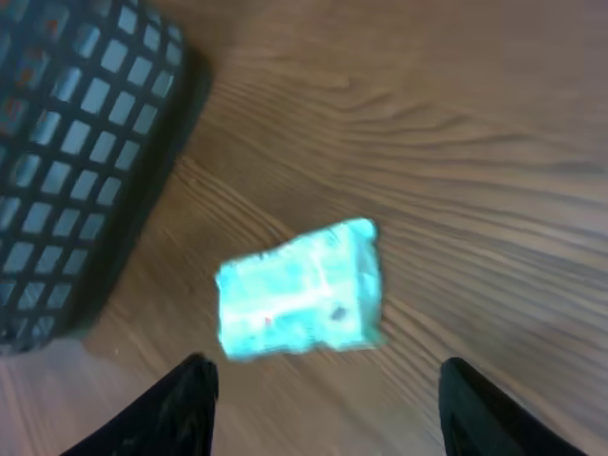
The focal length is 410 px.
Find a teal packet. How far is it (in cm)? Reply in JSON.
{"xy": [299, 289], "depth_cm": 26.4}
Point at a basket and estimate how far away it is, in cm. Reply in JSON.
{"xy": [71, 76], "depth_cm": 29.7}
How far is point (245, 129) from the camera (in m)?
0.36
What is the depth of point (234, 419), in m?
0.30
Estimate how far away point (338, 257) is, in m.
0.25
